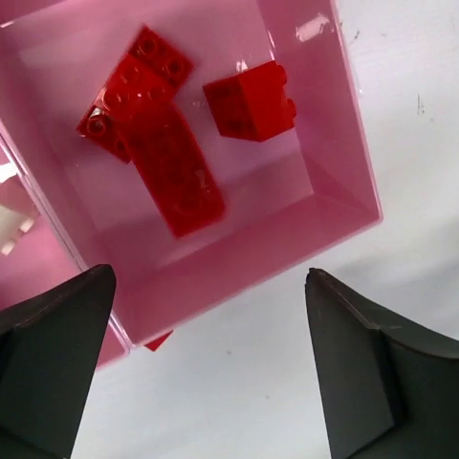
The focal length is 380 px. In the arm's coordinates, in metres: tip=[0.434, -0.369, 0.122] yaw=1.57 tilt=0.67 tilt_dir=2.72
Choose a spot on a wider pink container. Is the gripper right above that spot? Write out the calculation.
Wider pink container: pixel (10, 72)
Going straight down, the gripper lands at: (174, 233)
Offset right in the image ≈ -0.075 m
Offset up in the image ≈ 0.084 m
Image right, in the arm's axes = (cos(yaw), sin(yaw)) = (cos(1.57), sin(1.57)) = (0.001, 1.000)
Image up, in the arm's axes = (-sin(yaw), cos(yaw)) = (-1.000, 0.001)
Move = offset right · image right + offset up · image up = -0.075 · (0.001, 1.000) + 0.084 · (-1.000, 0.001) = (-0.084, -0.075) m
New position = tip + move = (0.434, -0.369) + (-0.084, -0.075) = (0.350, -0.444) m
Length of the move = √((-0.084)² + (-0.075)²) = 0.113 m
Lined up (within 0.02 m)? 0.113 ≥ 0.02, so no
